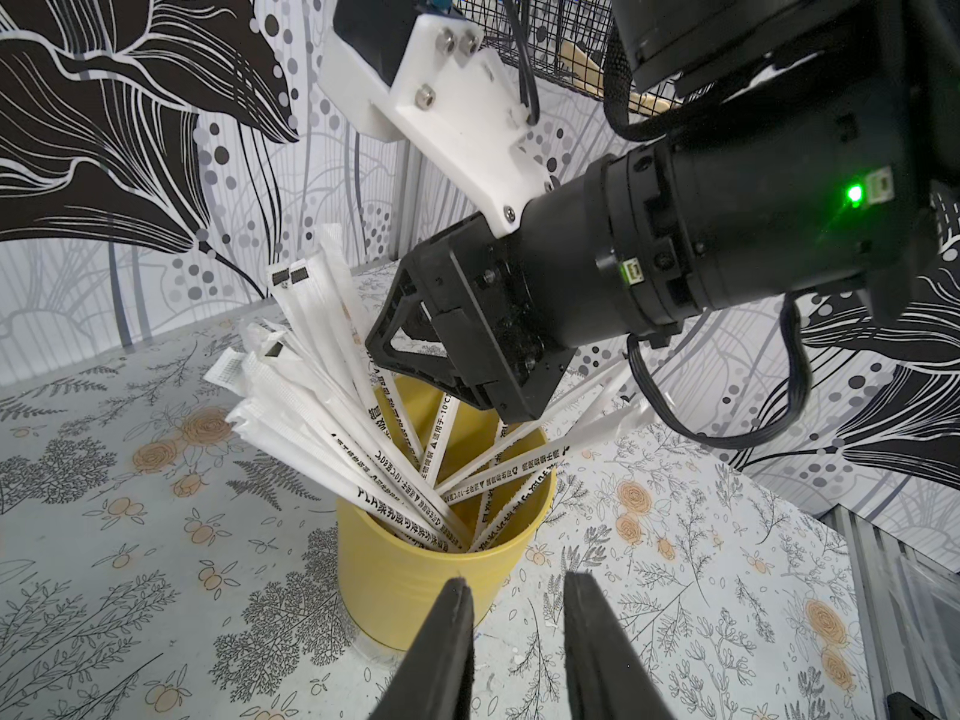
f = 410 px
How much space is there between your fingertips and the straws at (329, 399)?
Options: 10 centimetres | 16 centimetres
10 centimetres
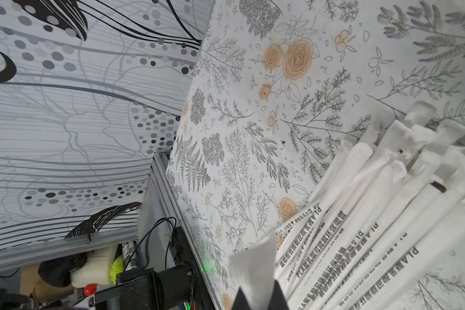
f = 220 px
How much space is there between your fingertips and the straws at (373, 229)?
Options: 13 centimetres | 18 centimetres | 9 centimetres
13 centimetres
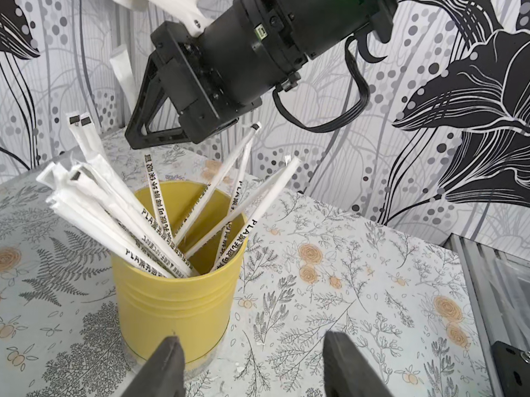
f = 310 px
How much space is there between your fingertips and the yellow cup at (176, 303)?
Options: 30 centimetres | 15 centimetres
15 centimetres
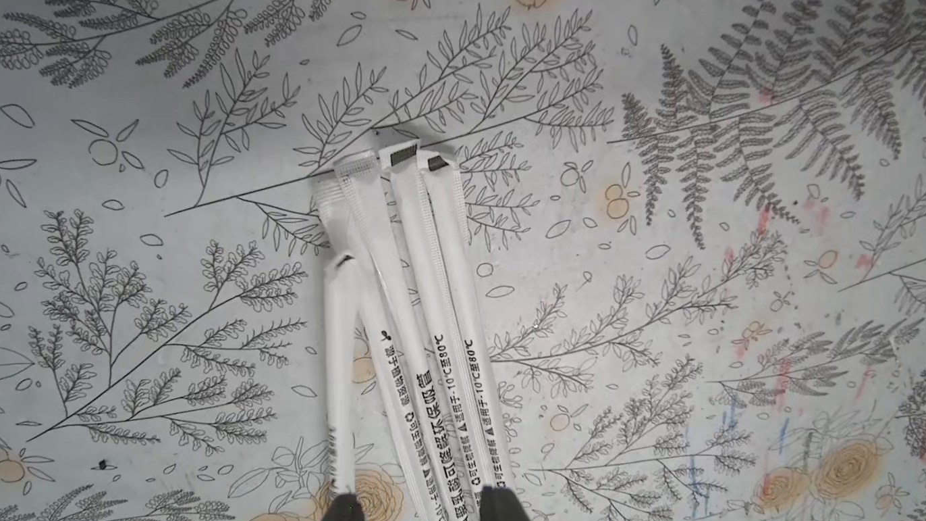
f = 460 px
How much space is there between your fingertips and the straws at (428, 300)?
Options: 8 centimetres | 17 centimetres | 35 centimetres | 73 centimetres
8 centimetres
